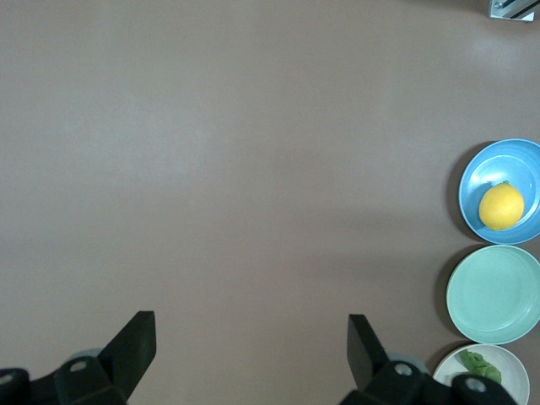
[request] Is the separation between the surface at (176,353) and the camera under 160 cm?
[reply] yep
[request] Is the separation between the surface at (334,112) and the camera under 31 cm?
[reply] nope
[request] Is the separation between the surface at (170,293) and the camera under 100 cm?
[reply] yep
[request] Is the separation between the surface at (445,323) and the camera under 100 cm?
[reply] yep
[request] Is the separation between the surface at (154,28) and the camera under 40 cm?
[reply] nope
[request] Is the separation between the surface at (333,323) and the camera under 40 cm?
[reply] nope
